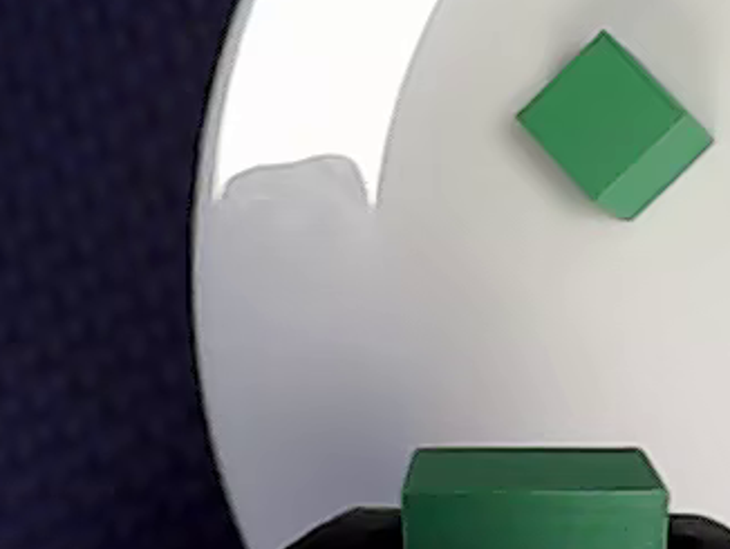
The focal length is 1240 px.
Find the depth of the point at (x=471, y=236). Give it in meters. 0.239 meters.
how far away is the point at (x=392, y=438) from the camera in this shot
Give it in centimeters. 23.5 centimeters.
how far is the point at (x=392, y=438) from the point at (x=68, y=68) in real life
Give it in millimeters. 107 millimeters.
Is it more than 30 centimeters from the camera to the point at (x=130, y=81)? Nope.
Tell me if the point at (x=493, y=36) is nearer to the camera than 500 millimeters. Yep.
